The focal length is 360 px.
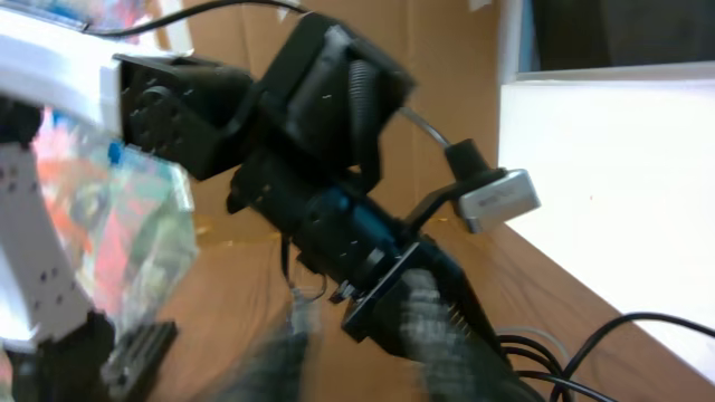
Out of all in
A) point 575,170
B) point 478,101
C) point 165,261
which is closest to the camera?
point 575,170

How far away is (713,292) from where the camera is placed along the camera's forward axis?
1.432 feet

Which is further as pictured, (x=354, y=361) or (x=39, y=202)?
(x=354, y=361)

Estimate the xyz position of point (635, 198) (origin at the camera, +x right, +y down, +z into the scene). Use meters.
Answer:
(0.420, -0.001, 0.537)

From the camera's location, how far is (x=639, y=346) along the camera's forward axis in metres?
0.511

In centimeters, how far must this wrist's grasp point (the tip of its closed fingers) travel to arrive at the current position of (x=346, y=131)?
12.2

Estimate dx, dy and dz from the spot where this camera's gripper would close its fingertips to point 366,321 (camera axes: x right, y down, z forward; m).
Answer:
(0.007, 0.028, 0.092)

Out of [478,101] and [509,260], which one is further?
[478,101]

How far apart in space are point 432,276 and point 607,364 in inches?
18.11

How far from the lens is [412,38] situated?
33.91 inches

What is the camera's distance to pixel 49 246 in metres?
0.356

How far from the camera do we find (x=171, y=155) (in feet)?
0.662

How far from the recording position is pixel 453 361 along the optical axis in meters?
0.061

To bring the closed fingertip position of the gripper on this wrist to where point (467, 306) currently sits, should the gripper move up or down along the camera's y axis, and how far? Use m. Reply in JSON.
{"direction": "down", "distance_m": 0.026}

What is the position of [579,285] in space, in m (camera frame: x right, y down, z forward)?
(0.415, 0.159, 0.664)

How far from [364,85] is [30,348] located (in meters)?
0.409

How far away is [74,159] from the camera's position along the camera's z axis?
2.879 feet

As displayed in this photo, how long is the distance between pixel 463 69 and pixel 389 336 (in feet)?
2.745

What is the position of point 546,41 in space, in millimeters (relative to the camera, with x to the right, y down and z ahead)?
(444, -363, 830)

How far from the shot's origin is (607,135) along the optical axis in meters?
0.583

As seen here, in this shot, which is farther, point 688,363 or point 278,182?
point 688,363

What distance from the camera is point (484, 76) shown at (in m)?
0.900

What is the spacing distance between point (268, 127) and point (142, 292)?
3.286 ft

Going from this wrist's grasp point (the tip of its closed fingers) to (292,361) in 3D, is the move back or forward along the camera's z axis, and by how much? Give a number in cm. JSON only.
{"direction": "back", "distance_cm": 3.2}

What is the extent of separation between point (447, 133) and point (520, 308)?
48.0 cm

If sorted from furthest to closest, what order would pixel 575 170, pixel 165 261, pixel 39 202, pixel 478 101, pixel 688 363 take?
pixel 165 261
pixel 478 101
pixel 575 170
pixel 688 363
pixel 39 202

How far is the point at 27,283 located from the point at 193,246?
65.5cm
